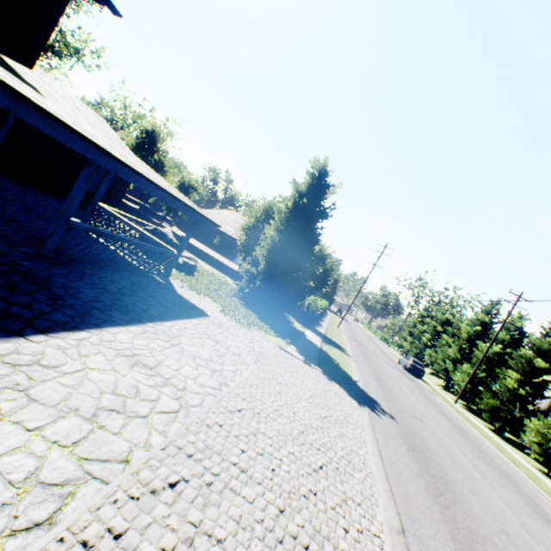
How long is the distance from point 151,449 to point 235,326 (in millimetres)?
6856

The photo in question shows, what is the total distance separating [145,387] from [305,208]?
13.8 m

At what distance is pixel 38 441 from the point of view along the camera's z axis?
8.75 ft

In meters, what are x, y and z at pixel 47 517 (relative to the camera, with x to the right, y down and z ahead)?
(-1.80, 1.91, 2.17)

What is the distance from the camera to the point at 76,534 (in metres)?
2.17

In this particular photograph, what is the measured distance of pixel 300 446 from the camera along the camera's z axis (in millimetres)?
4930

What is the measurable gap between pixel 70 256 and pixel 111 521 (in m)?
7.35

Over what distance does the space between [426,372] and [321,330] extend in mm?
26120

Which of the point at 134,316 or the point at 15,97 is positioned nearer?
the point at 15,97

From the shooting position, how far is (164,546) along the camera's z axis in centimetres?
239

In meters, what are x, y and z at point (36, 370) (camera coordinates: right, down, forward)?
(-2.98, 1.19, 3.43)

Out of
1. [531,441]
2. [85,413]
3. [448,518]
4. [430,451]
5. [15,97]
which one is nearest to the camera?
[85,413]

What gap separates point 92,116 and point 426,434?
1005 inches

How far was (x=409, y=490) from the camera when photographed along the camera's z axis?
5.71 meters

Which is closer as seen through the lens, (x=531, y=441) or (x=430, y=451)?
(x=430, y=451)

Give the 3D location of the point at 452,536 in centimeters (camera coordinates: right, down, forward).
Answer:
(320, 473, 499)

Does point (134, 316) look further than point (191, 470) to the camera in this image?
Yes

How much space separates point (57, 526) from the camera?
214 cm

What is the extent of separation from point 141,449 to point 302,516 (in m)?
2.17

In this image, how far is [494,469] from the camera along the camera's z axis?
11273 millimetres

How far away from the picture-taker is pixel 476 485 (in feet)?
27.2

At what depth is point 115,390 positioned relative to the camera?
152 inches

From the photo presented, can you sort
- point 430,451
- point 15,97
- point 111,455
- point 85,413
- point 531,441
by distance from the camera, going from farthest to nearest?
point 531,441 > point 430,451 > point 15,97 > point 85,413 > point 111,455
